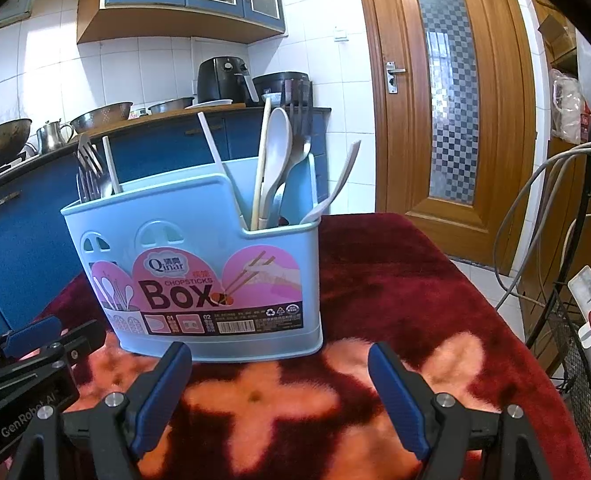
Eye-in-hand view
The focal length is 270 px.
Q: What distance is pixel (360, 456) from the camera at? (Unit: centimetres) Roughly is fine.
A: Maybe 11 centimetres.
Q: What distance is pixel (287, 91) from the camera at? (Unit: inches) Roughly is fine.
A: Depth: 49 inches.
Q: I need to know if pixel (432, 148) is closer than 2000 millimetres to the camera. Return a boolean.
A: True
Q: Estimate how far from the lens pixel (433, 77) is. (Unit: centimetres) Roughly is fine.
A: Roughly 106 centimetres from the viewpoint.
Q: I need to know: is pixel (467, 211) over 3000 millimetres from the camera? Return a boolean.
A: False
